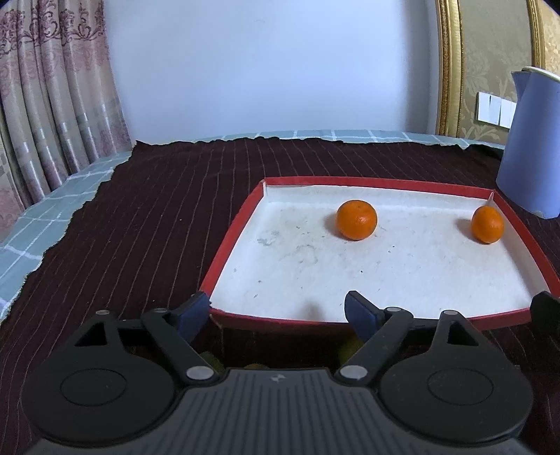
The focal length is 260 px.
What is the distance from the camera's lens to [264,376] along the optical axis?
0.060 metres

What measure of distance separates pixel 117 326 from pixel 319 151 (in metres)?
0.454

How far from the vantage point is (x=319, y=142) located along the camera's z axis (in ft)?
1.648

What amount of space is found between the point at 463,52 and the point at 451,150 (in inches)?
14.09

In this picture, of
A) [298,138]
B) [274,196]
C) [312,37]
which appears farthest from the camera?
[312,37]

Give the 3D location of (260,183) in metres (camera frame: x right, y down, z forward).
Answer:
(-0.020, -0.058, 0.306)

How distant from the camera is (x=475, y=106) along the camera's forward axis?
1.763ft

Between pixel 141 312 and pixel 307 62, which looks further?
pixel 307 62

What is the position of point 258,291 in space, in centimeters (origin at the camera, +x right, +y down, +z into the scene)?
(-1.7, 5.0, 22.0)

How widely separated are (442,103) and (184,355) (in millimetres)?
810

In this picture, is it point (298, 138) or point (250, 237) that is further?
point (298, 138)

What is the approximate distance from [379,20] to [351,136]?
44.6cm

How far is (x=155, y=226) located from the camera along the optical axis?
0.318 meters

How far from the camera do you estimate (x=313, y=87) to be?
2.452ft

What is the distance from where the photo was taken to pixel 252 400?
0.051 meters

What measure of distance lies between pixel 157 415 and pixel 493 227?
31.2cm

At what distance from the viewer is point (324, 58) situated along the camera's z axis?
68.0cm

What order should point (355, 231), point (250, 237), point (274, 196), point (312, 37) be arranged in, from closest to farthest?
point (355, 231), point (250, 237), point (274, 196), point (312, 37)

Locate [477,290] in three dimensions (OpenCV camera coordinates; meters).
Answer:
(0.185, 0.054, 0.186)

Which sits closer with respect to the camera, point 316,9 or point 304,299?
point 304,299

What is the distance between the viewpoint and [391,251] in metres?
0.242

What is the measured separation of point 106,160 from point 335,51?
78.2 cm

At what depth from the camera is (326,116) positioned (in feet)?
2.624
